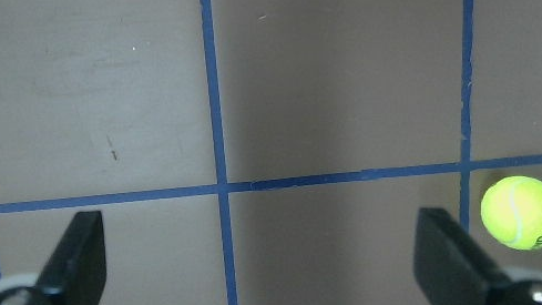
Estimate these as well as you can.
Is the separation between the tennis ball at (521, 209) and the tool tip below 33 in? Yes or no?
Yes
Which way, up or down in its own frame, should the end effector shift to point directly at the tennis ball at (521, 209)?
Down
